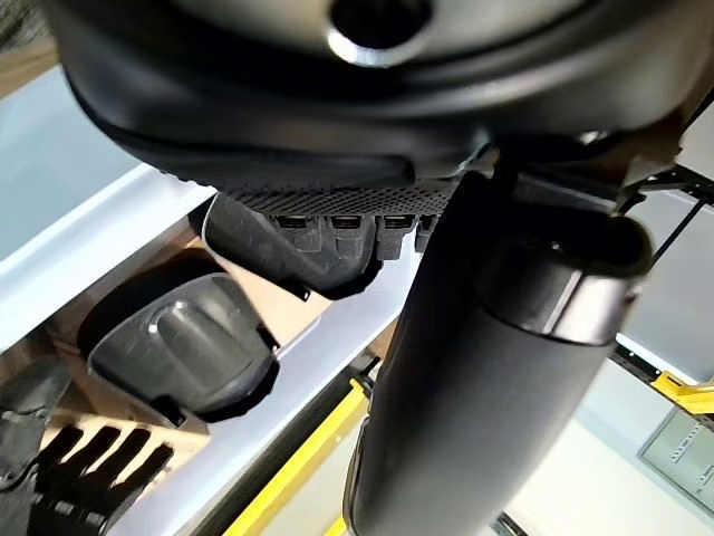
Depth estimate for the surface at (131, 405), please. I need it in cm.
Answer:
32 cm
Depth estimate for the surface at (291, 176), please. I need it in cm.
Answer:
6 cm
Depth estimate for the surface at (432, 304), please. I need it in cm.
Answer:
6 cm
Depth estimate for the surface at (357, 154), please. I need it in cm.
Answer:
5 cm
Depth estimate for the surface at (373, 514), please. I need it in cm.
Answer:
8 cm
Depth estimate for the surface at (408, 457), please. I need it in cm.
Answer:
7 cm
